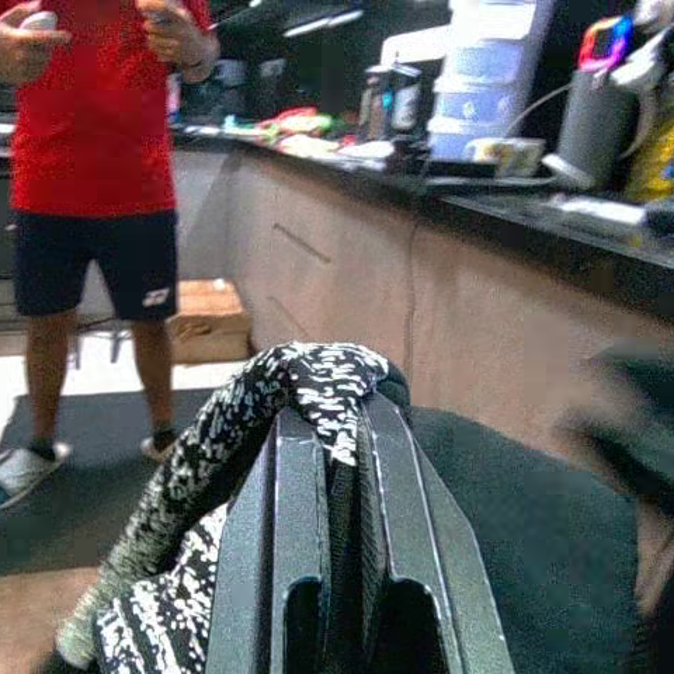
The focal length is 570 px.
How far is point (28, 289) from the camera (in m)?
1.146
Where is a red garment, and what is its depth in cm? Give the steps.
Position in the image: (108, 125)
Edges: (18, 108), (164, 108)
Size in the image = 164 − 18 = 146 px
Physical size ≈ 26.7 cm
Depth = focal length × physical size / size in the image = 570 × 26.7 / 146 = 104.2 cm
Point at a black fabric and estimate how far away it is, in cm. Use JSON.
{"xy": [555, 532], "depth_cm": 10.1}
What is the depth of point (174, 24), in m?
0.931
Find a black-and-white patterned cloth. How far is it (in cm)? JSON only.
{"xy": [149, 597], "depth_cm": 8.1}
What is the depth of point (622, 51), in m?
1.110
